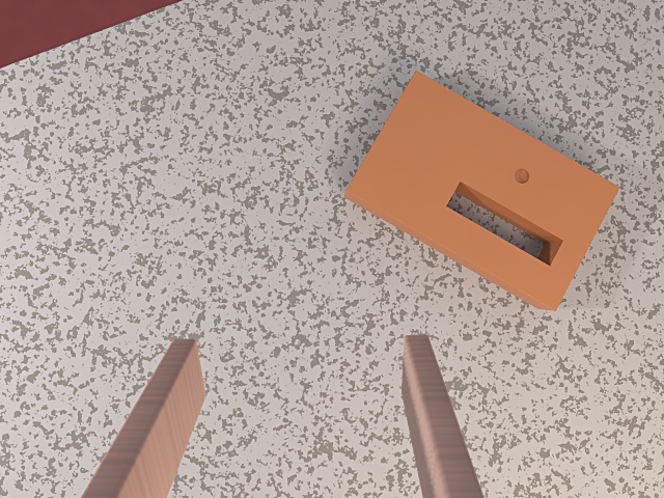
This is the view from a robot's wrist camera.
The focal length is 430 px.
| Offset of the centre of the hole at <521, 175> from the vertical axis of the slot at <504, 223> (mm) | 41 millimetres |
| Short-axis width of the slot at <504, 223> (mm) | 23 millimetres |
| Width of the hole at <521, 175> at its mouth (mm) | 12 millimetres |
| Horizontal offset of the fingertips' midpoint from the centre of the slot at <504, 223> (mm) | 168 millimetres |
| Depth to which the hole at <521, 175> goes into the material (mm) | 3 millimetres |
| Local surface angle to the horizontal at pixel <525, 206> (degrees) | 0° |
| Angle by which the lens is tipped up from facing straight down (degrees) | 5° |
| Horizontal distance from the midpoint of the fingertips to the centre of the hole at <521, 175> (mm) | 199 millimetres |
